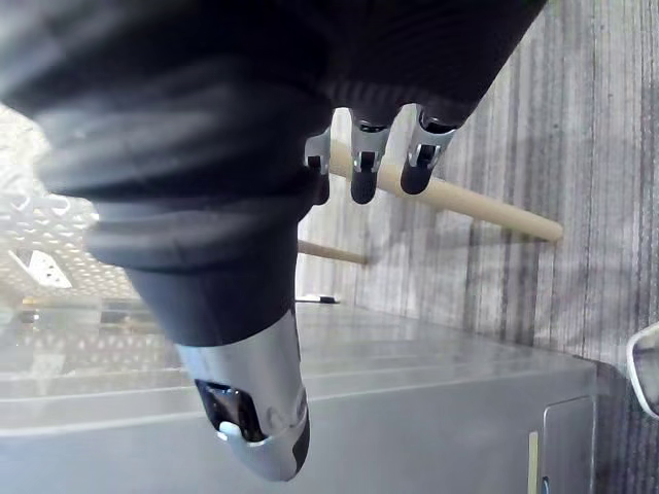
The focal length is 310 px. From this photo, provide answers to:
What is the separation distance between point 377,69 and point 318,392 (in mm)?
188

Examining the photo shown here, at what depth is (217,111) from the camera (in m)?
0.043

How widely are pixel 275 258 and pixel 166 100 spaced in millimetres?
31

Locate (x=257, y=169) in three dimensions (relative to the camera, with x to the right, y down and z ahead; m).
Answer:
(-0.010, -0.014, 0.050)

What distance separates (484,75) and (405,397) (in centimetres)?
20.5

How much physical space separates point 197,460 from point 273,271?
141 mm

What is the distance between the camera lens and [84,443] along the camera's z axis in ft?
0.444

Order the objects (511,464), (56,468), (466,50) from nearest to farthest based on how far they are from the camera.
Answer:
(466,50) → (56,468) → (511,464)

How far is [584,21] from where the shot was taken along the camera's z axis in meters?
0.383

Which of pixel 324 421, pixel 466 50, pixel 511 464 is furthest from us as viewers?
pixel 511 464

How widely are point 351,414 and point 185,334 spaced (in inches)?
6.61

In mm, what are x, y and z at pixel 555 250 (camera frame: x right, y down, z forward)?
(299, -10, 399)

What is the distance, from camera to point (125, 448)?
141 millimetres

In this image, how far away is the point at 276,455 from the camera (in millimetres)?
78

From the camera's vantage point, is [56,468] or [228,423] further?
[56,468]

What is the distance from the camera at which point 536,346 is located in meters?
0.411

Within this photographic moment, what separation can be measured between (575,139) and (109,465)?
539 millimetres

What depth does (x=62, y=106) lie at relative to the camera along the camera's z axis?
0.043 m

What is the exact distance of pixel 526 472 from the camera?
0.883 ft

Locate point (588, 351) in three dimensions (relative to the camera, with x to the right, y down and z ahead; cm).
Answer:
(30.9, 10.8, 35.8)

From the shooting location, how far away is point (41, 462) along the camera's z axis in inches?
4.99

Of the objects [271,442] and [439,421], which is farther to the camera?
[439,421]

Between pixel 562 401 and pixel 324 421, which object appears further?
pixel 562 401
